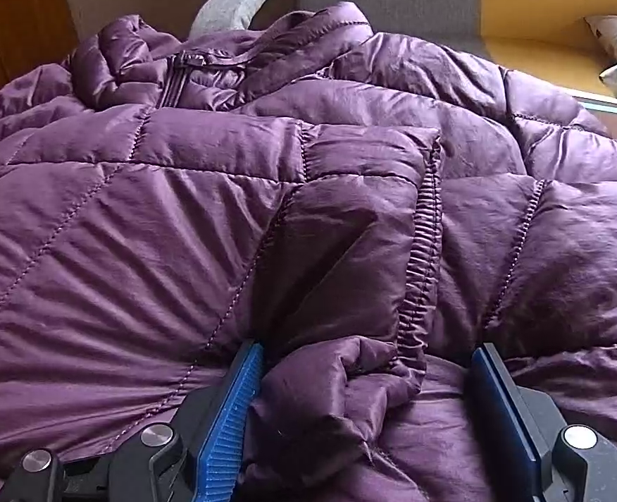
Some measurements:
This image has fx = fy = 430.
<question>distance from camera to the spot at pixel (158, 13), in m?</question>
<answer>1.148 metres.</answer>
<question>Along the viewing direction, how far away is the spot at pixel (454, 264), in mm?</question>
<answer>112 millimetres.</answer>
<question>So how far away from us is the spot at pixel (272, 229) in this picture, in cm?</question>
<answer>11.7 centimetres.</answer>
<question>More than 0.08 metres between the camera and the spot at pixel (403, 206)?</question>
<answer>Yes.</answer>
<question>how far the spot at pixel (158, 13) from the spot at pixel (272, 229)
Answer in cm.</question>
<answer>134.9 centimetres.</answer>
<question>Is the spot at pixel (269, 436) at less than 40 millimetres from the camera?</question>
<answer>No.</answer>
